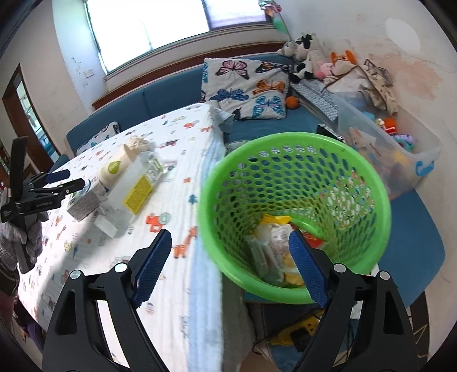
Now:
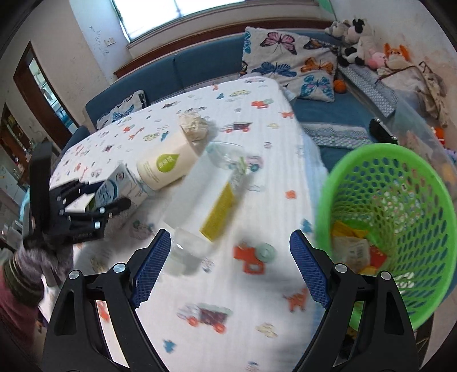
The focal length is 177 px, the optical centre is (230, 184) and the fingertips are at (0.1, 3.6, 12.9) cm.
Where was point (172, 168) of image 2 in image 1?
[117, 171]
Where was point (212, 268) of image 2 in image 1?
[132, 231]
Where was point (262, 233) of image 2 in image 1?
[164, 206]
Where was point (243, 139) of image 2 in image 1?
[169, 151]
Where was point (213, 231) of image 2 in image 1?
[135, 207]
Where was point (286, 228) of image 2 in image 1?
[179, 201]
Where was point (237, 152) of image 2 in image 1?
[154, 156]
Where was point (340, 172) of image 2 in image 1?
[228, 159]
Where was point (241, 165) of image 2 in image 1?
[156, 164]
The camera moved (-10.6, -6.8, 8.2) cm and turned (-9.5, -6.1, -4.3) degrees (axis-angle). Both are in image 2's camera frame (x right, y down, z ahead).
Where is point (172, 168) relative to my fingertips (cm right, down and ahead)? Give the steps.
Same point in image 1: (117, 171)
Lens distortion: too large to triangulate
Estimated depth: about 21.9 cm
Right of the camera: about -7.4 cm
Down from the camera: about -2.0 cm
Offset = (right, down, depth) - fingertips = (-7.4, -2.0, 21.9) - (0.1, 3.6, 12.9) = (-7.5, -5.6, 9.0) cm
Between the fingers? no
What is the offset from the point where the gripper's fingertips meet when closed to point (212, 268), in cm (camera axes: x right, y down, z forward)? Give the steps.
Same point in image 1: (132, 231)
Lens distortion: noticeable, but triangulation still works here
Without the rotation = (132, 231) rotated by (9.5, 6.1, 4.3) degrees = (156, 193)
Shift in y = 193 - 268 = -75 px
Pixels from centre = 193 - 184 = 9 px
Depth = (focal length * move down - pixels from centre * move ahead) / shift = (177 * (-6.8) - 9 * 8.2) / (-75) = (-1203.6 - 73.8) / (-75) = -1277.4 / (-75) = 17.0 cm
Right of the camera: about -1.9 cm
Down from the camera: about 8.9 cm
Offset = (right, down, depth) - fingertips = (-1.9, 8.9, 17.0) - (0.1, 3.6, 12.9) = (-2.0, 5.3, 4.1) cm
Between the fingers? no
